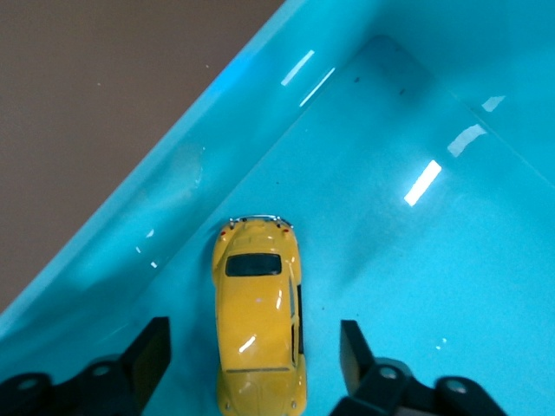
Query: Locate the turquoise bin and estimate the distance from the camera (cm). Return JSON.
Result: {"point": [416, 277], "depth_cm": 19.0}
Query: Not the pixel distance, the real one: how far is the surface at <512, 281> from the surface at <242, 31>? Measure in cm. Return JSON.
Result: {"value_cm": 21.0}
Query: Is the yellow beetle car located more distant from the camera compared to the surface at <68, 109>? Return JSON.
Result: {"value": false}
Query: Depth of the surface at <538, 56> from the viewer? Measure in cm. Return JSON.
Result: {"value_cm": 14.4}
